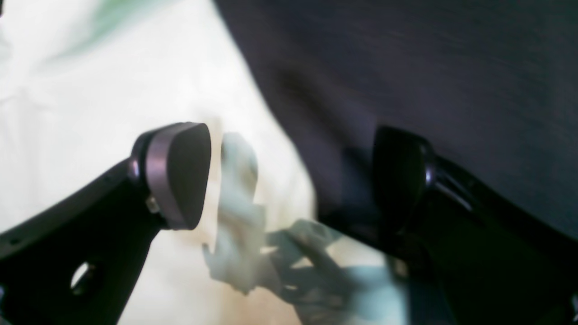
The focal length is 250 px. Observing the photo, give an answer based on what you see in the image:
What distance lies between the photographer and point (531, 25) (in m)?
0.113

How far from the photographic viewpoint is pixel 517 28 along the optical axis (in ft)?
0.374

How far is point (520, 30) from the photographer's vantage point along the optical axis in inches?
4.47

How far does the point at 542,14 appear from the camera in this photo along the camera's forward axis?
11.1 centimetres

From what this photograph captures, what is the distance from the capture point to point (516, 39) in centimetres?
11.4
